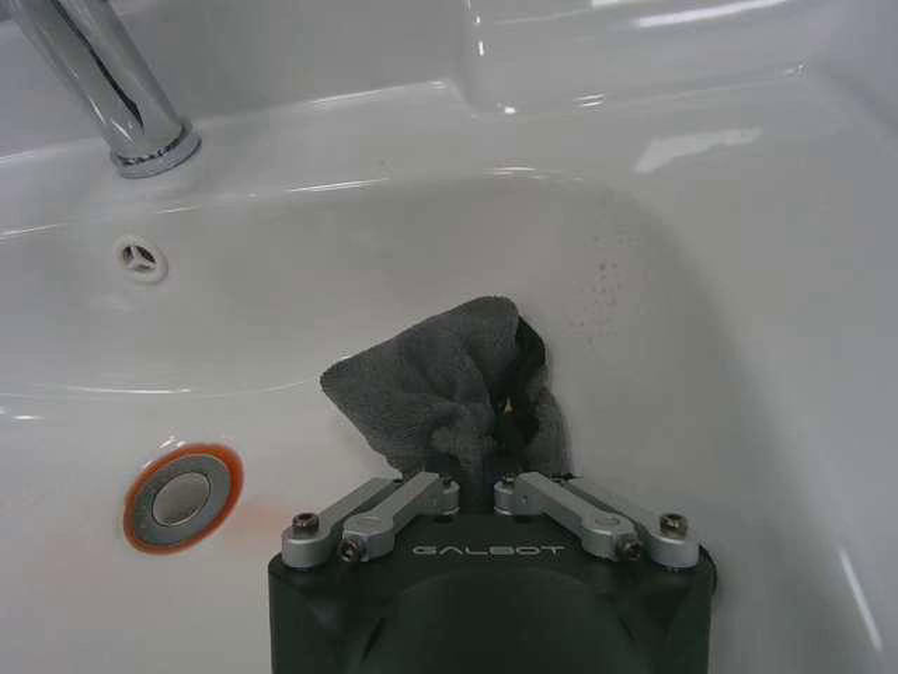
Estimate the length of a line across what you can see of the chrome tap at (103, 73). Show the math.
True size ≈ 3.7 cm
Opposite edges: (75, 94), (137, 51)
Size in the image = √((137 − 75)² + (94 − 51)²) = 75 px
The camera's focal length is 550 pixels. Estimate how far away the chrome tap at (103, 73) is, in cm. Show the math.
Distance from the camera = focal length × true size / size in the image = 550 × 3.7 / 75 = 27.1 cm
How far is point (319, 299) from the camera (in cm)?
29.2
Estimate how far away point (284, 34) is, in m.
0.296
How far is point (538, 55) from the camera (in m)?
0.280
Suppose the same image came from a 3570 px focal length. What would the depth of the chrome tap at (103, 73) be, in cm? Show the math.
Distance from the camera = focal length × true size / size in the image = 3570 × 3.7 / 75 = 176.1 cm
